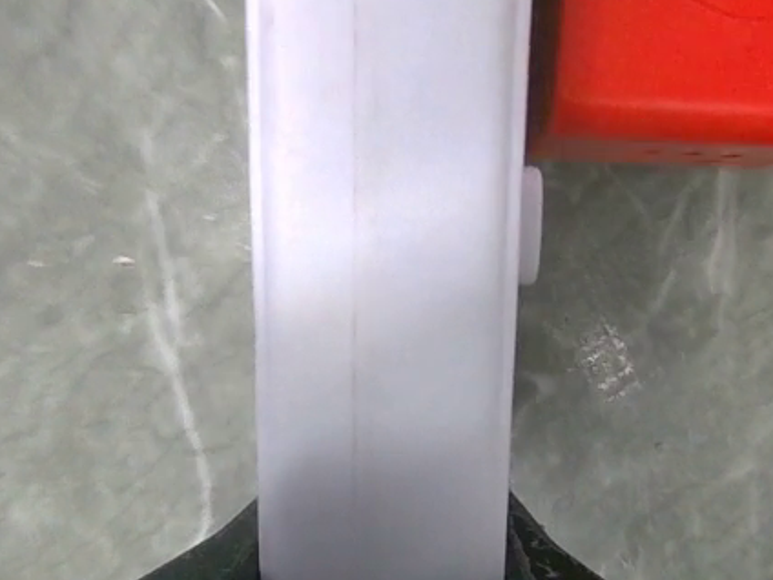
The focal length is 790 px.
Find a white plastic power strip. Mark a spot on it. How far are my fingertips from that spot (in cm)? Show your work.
Where the fingertips would meet: pixel (399, 493), depth ≈ 14.9 cm
White plastic power strip: pixel (387, 39), depth ≈ 8.7 cm
Ahead = object depth − fingertip depth = 8.7 − 14.9 = -6.2 cm
Right of the fingertips ≈ 0.1 cm
Down from the fingertips ≈ -5.8 cm
Total distance = √(ahead² + right² + down²) = √((-6.2)² + 0.1² + (-5.8)²) = 8.5 cm
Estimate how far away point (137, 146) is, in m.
0.18
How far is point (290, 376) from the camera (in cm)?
9.4
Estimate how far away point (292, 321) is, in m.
0.09
